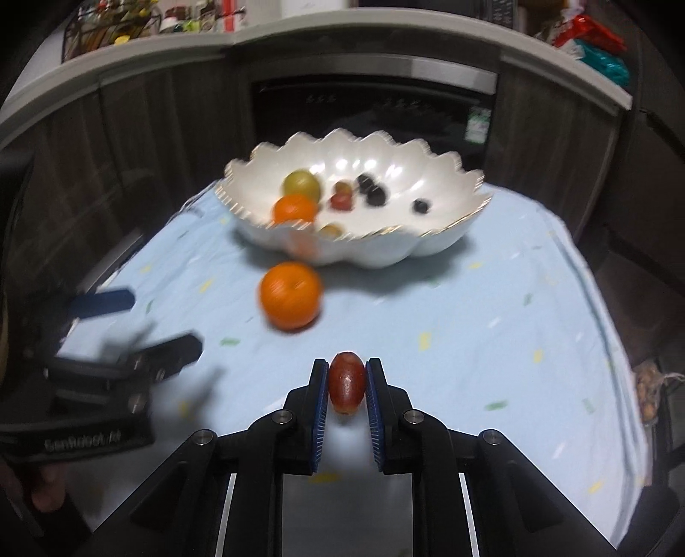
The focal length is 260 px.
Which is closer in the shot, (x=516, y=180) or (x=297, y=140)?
(x=297, y=140)

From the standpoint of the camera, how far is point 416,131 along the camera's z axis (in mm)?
484

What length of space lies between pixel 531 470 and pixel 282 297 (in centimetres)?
15.9

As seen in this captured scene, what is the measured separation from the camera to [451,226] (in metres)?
0.171

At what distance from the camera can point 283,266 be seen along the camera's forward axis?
181 mm

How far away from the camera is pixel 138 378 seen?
0.254 ft

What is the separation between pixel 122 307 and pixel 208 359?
0.263ft

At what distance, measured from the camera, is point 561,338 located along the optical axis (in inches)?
6.67

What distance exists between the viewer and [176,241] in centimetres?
26.1

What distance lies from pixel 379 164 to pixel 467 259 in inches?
7.78

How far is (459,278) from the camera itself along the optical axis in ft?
0.733

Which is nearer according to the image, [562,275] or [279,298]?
[279,298]

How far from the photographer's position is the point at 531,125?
14.44 inches

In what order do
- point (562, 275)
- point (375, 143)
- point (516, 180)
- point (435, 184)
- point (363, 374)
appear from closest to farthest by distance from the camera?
point (363, 374), point (562, 275), point (435, 184), point (375, 143), point (516, 180)

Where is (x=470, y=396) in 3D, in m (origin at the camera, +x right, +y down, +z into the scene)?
(0.079, 0.065, 0.147)

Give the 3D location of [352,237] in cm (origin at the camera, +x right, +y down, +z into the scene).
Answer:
(0.3, -3.7, 16.6)

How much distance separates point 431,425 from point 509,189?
0.627m

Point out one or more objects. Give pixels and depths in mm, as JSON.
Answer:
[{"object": "small red oval fruit", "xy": [346, 382], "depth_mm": 103}]
